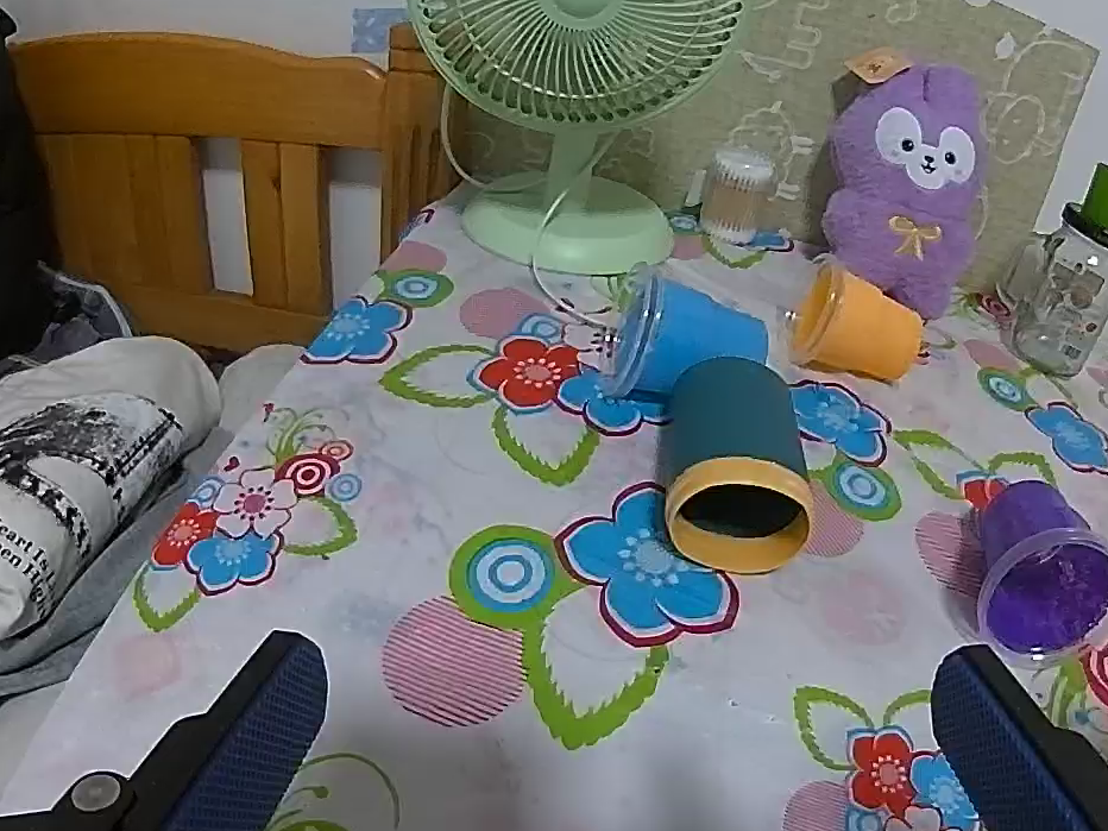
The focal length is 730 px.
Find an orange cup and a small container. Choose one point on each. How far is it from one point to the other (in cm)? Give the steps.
Orange cup: at (844, 326), depth ≈ 45.8 cm
Small container: at (738, 187), depth ≈ 60.6 cm
Difference across the image ≈ 14.9 cm
Depth difference = 60.6 − 45.8 = 14.8 cm
Distance = √(difference across the image² + depth difference²) = √(14.9² + 14.8²) = 21.0 cm
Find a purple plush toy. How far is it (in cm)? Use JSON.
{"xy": [904, 144], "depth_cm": 53.8}
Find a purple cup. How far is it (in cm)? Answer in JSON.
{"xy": [1056, 578], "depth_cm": 34.3}
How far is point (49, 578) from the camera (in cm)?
33.6
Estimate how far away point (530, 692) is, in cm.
26.7
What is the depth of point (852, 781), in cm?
25.5
